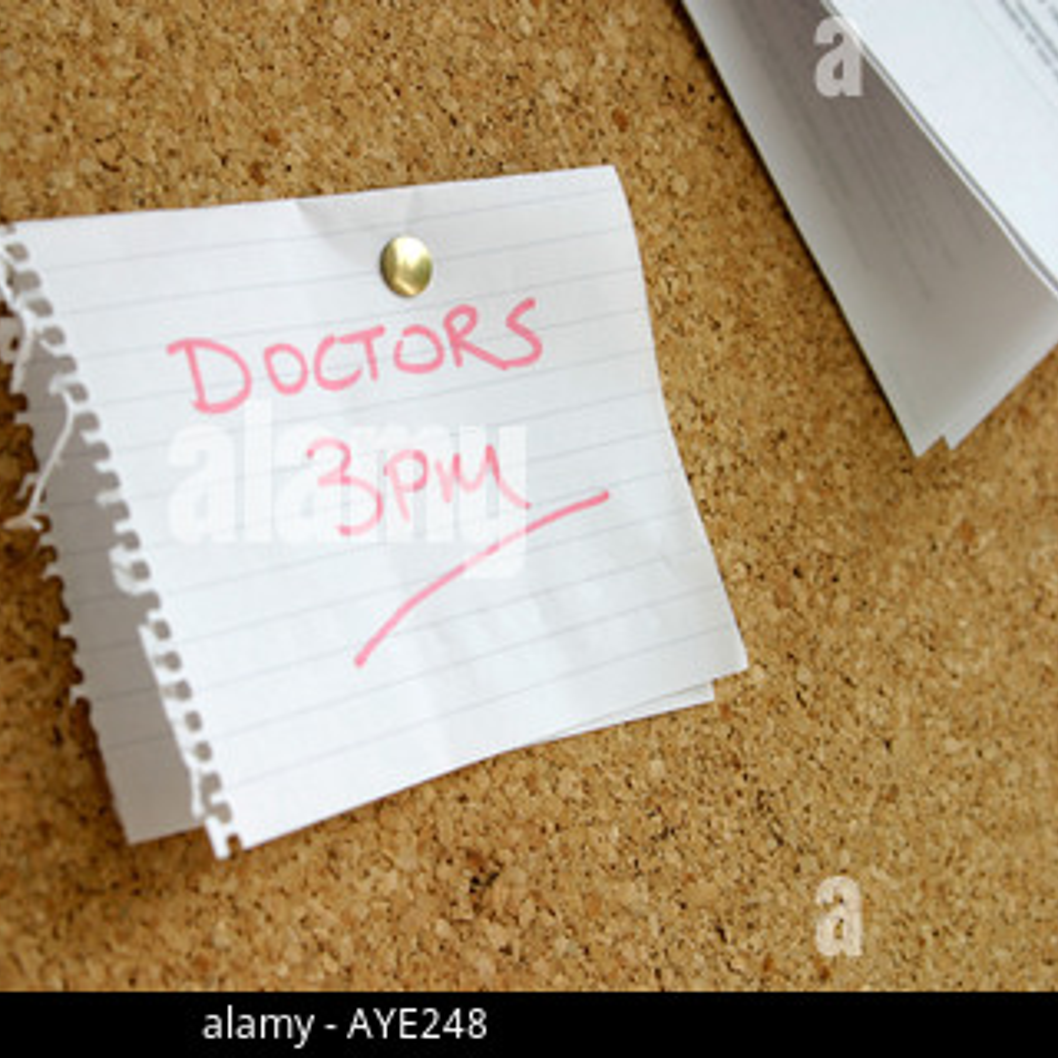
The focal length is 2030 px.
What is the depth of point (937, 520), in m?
0.439
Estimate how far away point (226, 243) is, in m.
0.357
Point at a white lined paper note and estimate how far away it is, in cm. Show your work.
Location: (355, 494)
Opposite edges: (38, 441), (705, 547)
Apparent size = sqrt((705 - 38)^2 + (547 - 441)^2) = 675 px
Physical size: about 12.0 cm
Depth = focal length * physical size / apparent size = 2030 * 12.0 / 675 = 36.1 cm
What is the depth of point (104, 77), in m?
0.361
